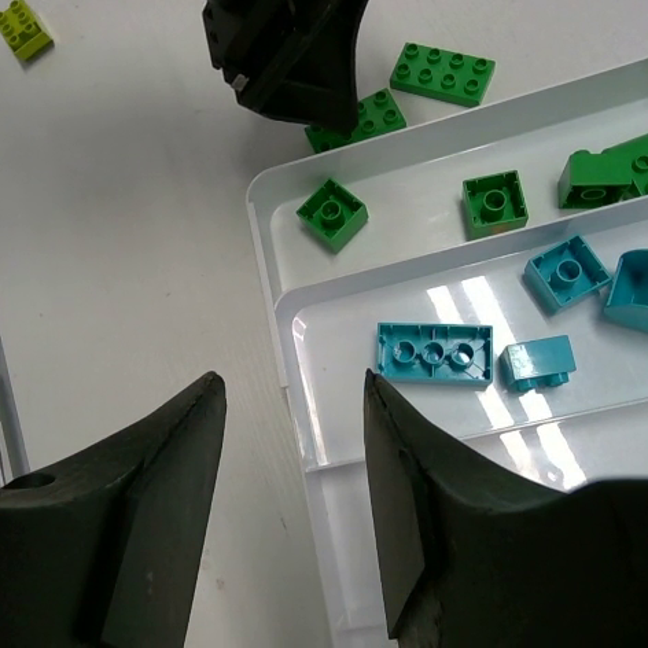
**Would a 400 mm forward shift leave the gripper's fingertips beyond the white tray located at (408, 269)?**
yep

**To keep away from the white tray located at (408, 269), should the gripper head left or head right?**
left

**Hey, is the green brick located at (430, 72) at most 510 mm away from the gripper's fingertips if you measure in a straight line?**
yep

